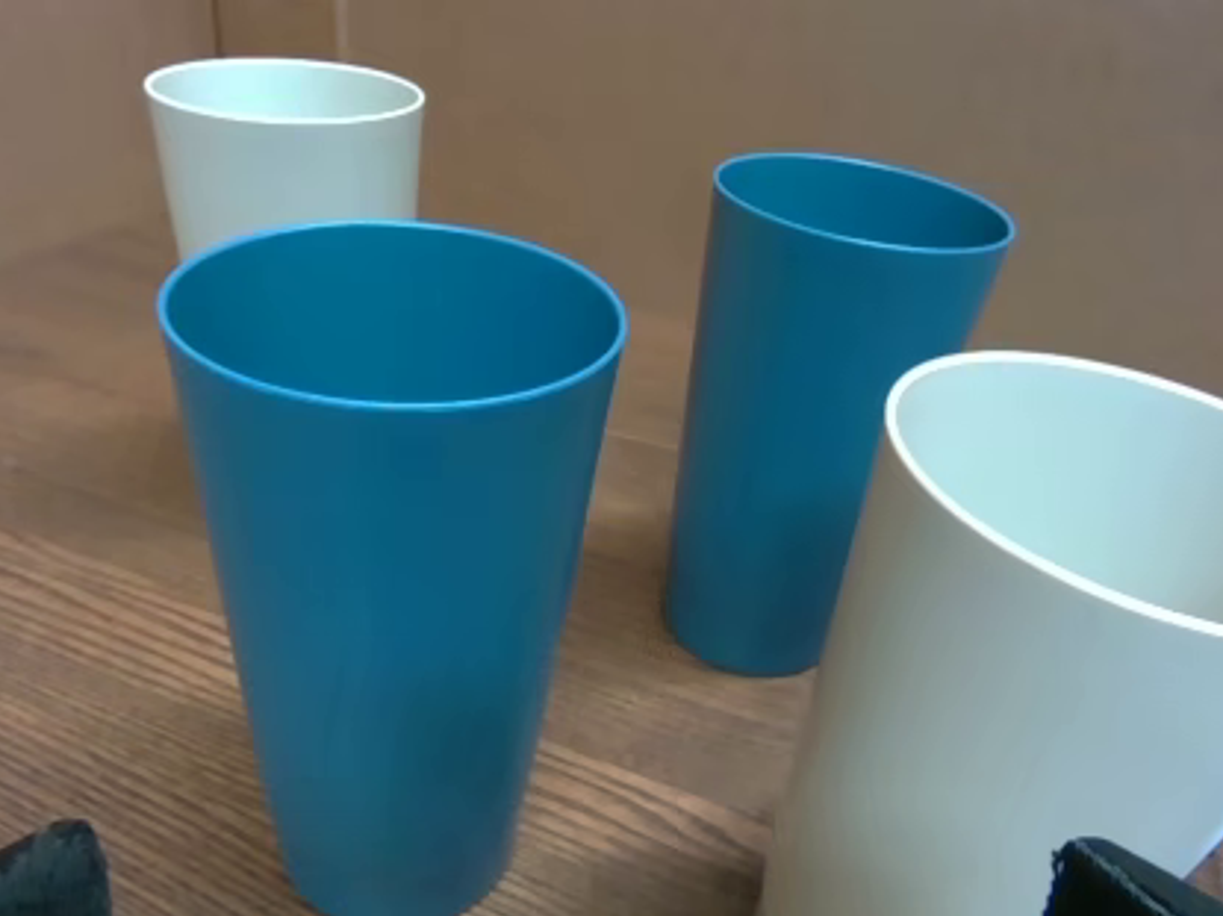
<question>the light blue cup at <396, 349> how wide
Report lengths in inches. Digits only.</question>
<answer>3</answer>
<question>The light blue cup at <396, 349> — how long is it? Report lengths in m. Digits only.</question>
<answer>0.16</answer>
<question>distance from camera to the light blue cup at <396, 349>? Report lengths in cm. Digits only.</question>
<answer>24</answer>
